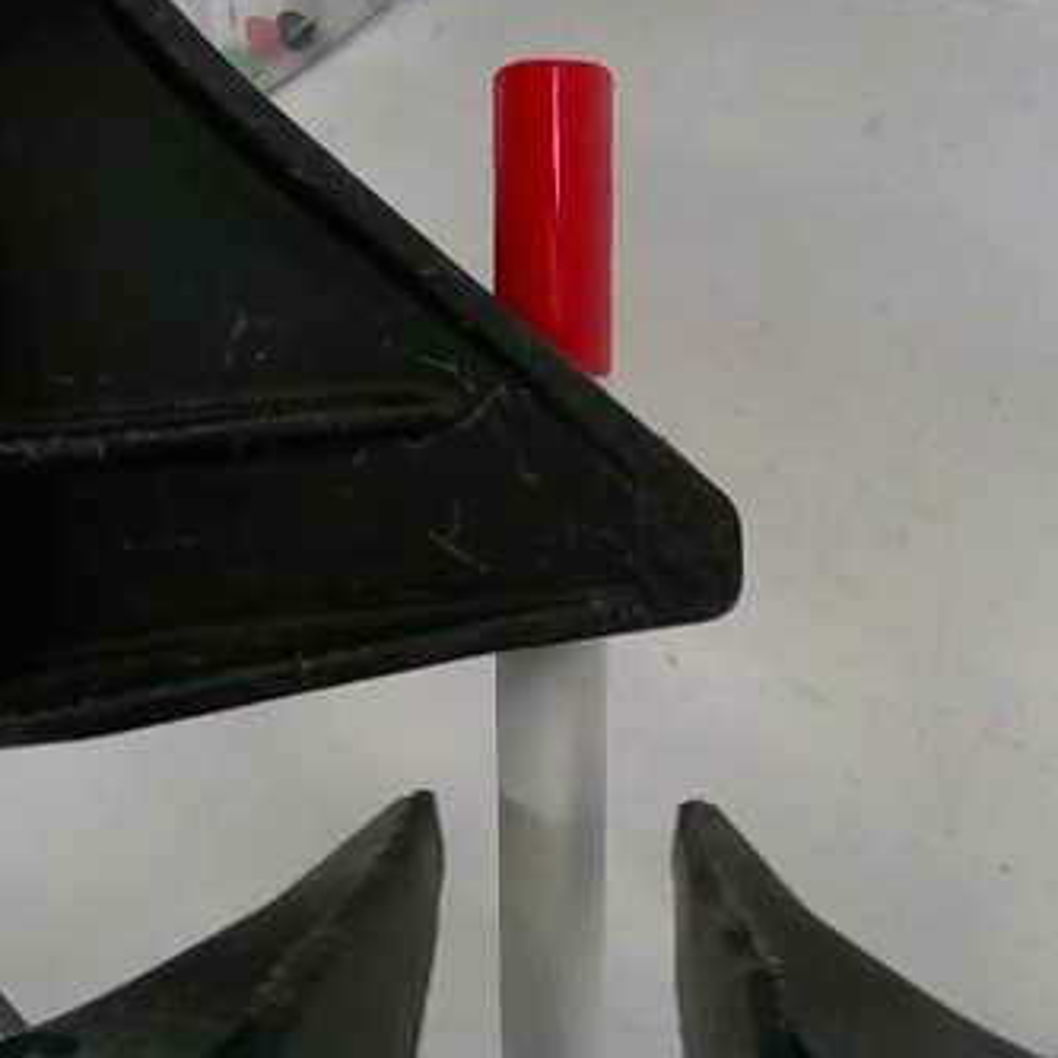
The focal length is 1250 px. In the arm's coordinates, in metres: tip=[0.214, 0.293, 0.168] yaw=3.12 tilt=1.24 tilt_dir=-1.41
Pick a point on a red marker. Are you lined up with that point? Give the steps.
Red marker: at (554, 106)
Going straight down, the gripper lands at: (555, 834)
Offset right in the image ~ 0.024 m
Offset up in the image ~ 0.061 m
Image right, in the arm's axes = (cos(yaw), sin(yaw)) = (cos(3.12), sin(3.12)) = (-1.000, 0.022)
Image up, in the arm's axes = (-sin(yaw), cos(yaw)) = (-0.022, -1.000)
Move = offset right * image right + offset up * image up = 0.024 * (-1.000, 0.022) + 0.061 * (-0.022, -1.000) = (-0.025, -0.060) m
Goal = tip + move = (0.214, 0.293) + (-0.025, -0.060) = (0.189, 0.233) m
Length of the move = sqrt((-0.025)**2 + (-0.060)**2) = 0.065 m
Lined up (within 0.02 m)? 0.065 >= 0.02, so no
